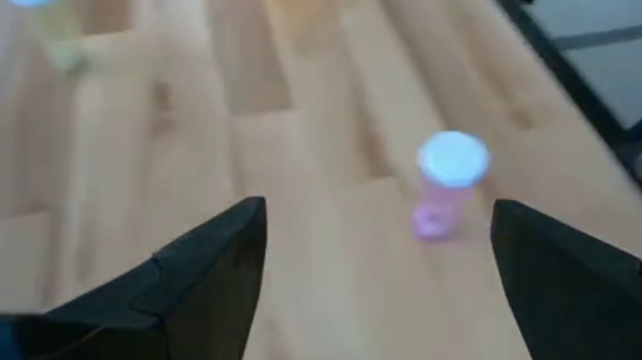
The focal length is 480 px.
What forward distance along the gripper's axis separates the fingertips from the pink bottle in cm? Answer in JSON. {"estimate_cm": 9.9}
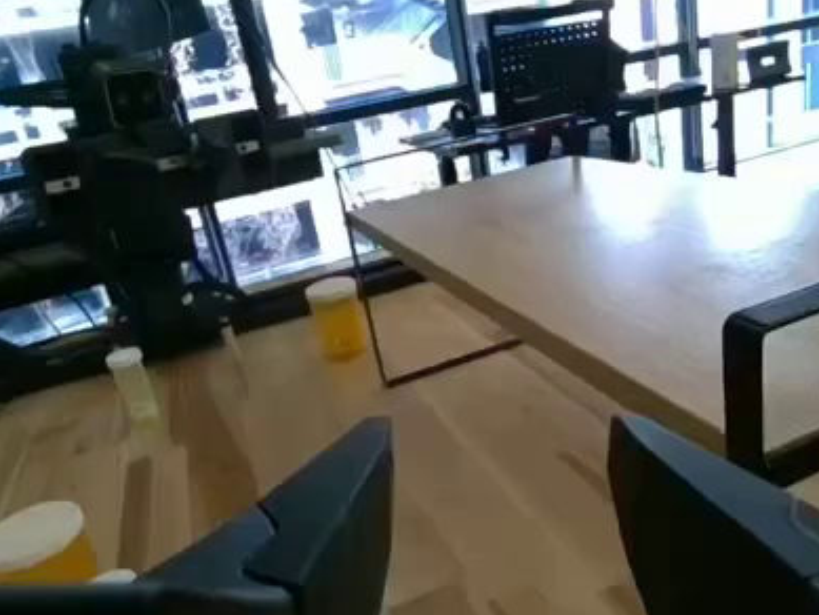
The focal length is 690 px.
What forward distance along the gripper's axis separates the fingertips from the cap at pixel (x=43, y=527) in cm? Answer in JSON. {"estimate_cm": 17.8}
